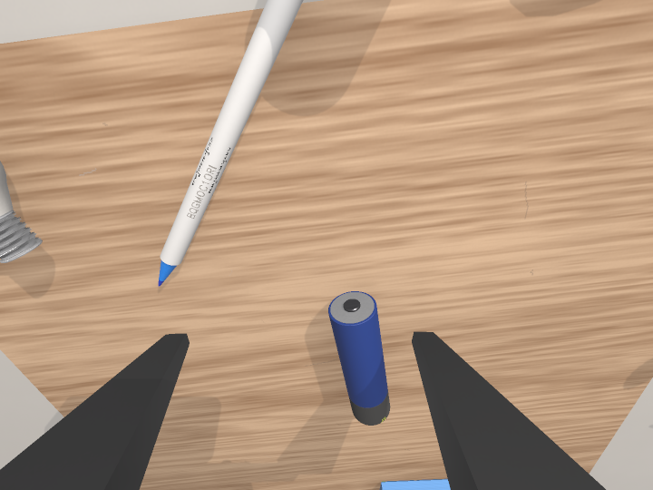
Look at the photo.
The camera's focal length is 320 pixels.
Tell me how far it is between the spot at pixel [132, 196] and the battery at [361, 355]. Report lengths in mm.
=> 96 mm
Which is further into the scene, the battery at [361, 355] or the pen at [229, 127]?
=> the battery
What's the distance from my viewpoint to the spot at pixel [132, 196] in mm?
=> 104 mm
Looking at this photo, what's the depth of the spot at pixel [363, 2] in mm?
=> 80 mm
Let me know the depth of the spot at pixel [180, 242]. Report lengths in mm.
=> 106 mm
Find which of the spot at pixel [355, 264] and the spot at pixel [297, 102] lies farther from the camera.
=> the spot at pixel [355, 264]
